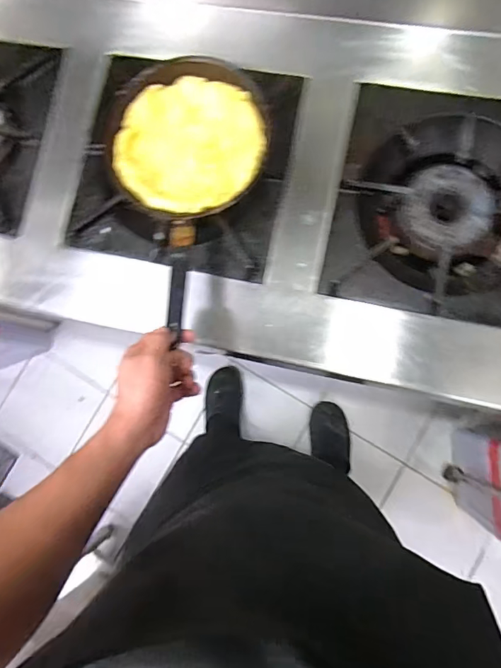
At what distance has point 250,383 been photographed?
1376 mm

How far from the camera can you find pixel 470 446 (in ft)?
4.090

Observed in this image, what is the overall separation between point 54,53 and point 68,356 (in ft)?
3.477

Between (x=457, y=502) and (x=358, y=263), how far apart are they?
3.324 ft

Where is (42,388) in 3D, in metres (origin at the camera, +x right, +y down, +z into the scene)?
(-0.722, 0.190, 1.516)

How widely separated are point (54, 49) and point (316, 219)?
1.531 feet

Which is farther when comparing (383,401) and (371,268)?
(383,401)

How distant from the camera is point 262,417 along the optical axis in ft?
4.466

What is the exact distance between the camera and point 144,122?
579mm

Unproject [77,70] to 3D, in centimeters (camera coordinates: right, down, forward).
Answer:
(-25.5, -38.8, 64.5)

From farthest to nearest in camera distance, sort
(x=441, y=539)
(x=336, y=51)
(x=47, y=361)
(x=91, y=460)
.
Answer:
1. (x=47, y=361)
2. (x=441, y=539)
3. (x=336, y=51)
4. (x=91, y=460)

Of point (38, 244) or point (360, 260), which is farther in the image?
point (38, 244)

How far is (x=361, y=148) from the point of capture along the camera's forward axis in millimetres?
606

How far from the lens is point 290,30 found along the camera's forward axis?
2.207 ft

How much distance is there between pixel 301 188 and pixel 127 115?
0.817ft

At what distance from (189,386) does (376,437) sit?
0.986m

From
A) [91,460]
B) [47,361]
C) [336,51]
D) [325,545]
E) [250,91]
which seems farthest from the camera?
[47,361]

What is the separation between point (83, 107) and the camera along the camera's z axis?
0.645 meters

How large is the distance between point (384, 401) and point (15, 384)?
121.5 centimetres

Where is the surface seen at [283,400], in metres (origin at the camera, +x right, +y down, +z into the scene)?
(0.102, 0.204, 1.352)

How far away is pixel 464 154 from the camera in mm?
564

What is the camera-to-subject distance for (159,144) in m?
0.578
